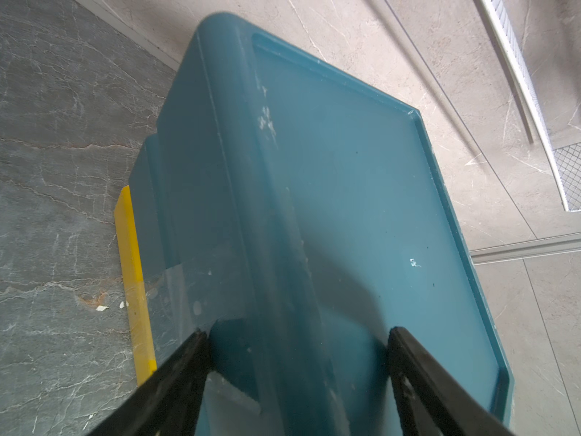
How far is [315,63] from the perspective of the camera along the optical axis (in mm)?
111

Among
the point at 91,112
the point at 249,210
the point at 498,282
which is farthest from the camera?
the point at 498,282

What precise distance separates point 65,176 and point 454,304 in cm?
32.0

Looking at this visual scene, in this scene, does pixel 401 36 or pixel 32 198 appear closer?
pixel 32 198

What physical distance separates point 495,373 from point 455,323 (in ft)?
0.175

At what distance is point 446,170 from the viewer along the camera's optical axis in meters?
0.465

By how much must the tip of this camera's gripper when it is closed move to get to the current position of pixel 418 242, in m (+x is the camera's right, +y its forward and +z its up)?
(0.071, 0.042, 0.034)

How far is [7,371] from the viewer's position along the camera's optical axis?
178 millimetres

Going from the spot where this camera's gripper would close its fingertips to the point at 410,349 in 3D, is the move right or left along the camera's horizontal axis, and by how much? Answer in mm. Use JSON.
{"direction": "right", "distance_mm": 36}

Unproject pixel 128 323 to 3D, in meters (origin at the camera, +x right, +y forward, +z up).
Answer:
(-0.144, 0.225, -0.087)

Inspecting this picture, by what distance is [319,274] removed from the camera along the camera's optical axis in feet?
0.269

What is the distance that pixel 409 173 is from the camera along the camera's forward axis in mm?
155

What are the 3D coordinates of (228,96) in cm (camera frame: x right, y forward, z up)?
(-1.9, 7.7, 3.6)

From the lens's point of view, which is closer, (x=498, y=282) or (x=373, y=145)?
(x=373, y=145)

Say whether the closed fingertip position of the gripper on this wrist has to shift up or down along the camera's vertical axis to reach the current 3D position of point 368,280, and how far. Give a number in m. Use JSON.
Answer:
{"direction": "up", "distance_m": 0.023}

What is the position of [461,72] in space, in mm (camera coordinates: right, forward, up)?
(224, 305, 178)

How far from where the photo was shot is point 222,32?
0.081 meters

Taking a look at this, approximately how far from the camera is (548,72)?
0.288 metres

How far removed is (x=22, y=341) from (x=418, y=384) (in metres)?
0.259

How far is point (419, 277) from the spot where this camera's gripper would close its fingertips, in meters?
0.075

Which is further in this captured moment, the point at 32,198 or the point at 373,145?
the point at 32,198

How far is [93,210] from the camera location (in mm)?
228

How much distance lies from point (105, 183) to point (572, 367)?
98.2cm

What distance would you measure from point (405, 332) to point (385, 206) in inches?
2.28

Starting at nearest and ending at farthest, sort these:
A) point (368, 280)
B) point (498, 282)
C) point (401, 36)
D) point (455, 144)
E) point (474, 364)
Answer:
point (368, 280) → point (474, 364) → point (401, 36) → point (455, 144) → point (498, 282)

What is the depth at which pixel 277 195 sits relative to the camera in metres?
0.072

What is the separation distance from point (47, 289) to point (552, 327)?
3.210 ft
